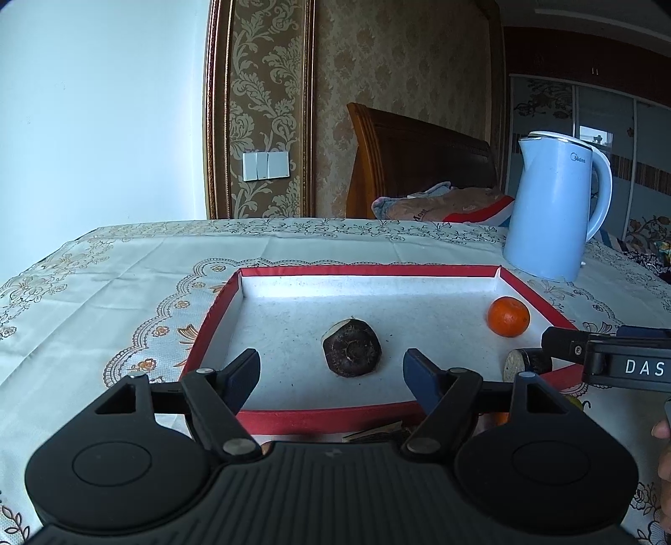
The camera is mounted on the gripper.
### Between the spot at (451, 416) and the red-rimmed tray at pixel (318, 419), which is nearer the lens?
the spot at (451, 416)

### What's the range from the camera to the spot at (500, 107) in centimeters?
around 245 cm

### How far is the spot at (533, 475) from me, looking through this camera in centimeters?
around 4 cm

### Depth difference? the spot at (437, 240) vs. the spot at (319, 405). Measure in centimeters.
around 34 cm

